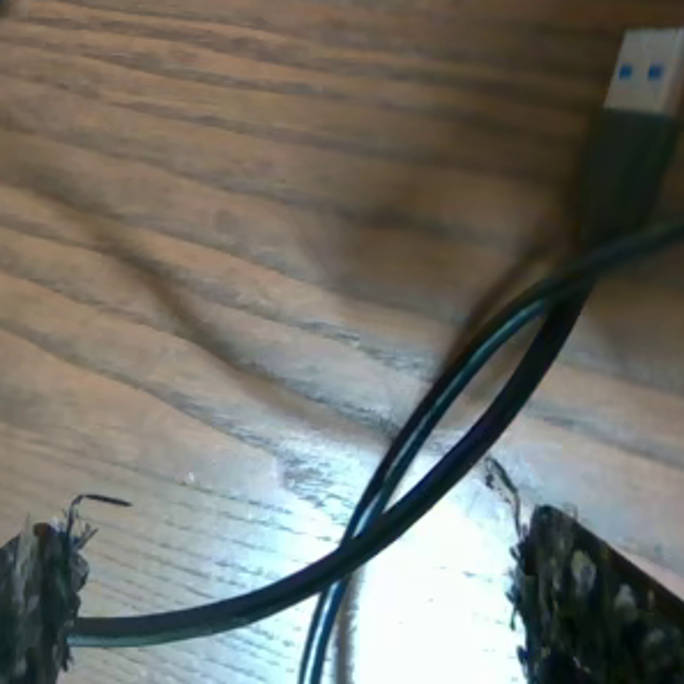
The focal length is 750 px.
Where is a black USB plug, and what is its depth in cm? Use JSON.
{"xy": [643, 104], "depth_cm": 12.2}
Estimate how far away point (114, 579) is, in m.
0.180
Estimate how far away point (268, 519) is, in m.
0.162
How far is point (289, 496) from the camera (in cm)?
16.0
